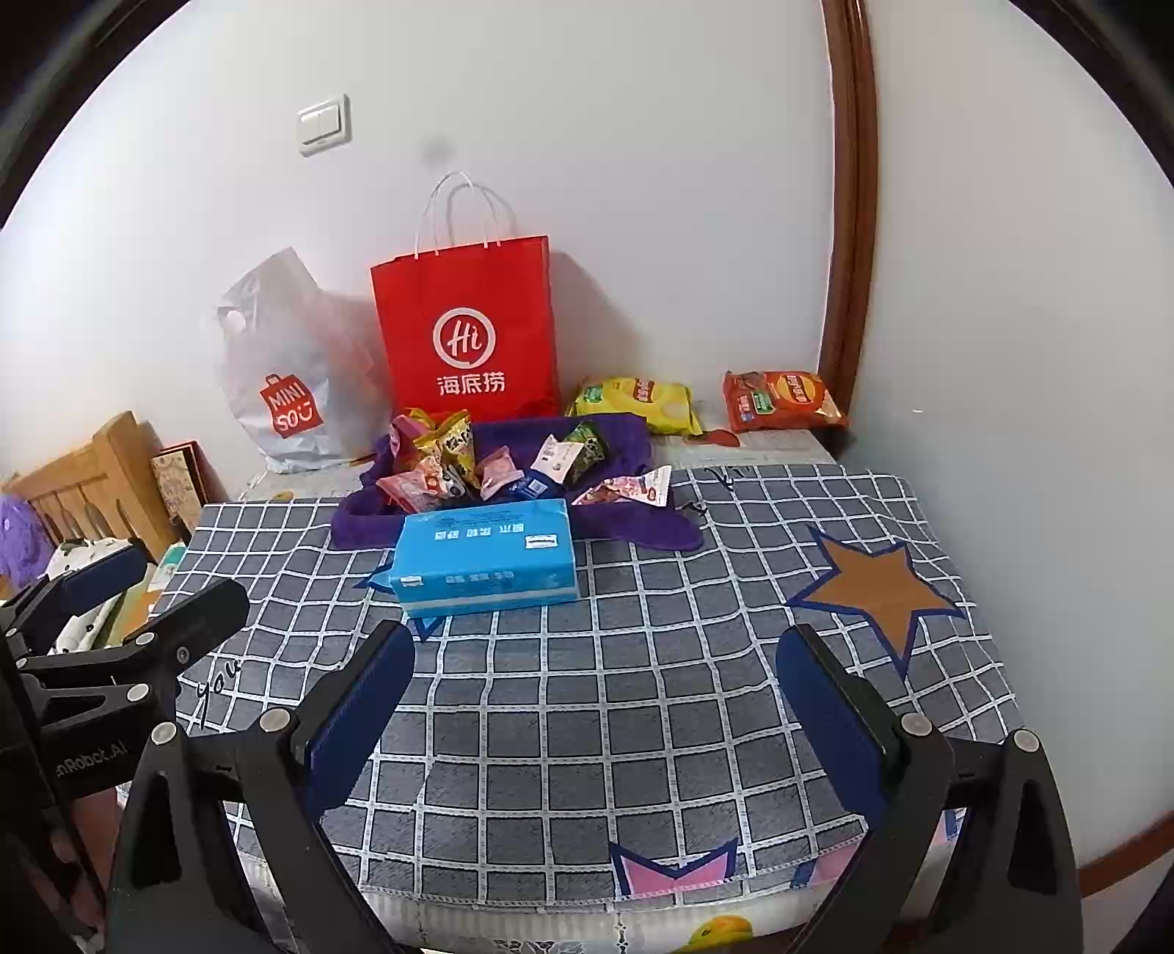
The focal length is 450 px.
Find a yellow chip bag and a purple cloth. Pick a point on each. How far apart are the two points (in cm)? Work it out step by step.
Yellow chip bag: at (639, 401), depth: about 63.3 cm
Purple cloth: at (367, 525), depth: about 43.2 cm
Difference across the image: about 34.4 cm
Depth difference = 63.3 - 43.2 = 20.1 cm
Straight-line distance = sqrt(difference across the image^2 + depth difference^2) = sqrt(34.4^2 + 20.1^2) = 39.8 cm
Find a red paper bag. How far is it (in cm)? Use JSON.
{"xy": [467, 331], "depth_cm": 54.0}
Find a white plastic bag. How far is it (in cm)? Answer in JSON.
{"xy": [294, 375], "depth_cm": 49.5}
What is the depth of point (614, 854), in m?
0.22
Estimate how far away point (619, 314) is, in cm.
65.1
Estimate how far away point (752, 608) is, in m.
0.36
